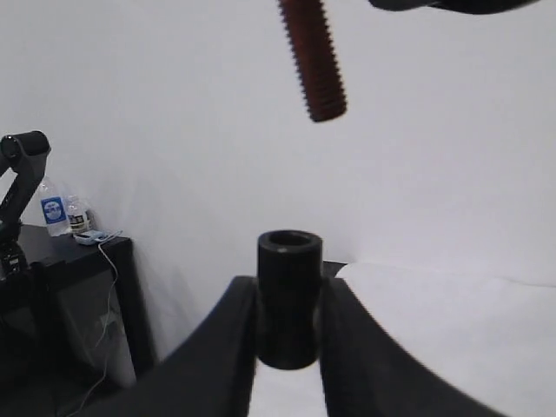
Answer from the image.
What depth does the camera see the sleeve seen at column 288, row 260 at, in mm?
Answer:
105 millimeters.
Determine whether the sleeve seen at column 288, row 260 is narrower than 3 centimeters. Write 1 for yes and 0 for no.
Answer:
1
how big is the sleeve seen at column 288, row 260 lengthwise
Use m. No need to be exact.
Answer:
0.03 meters.
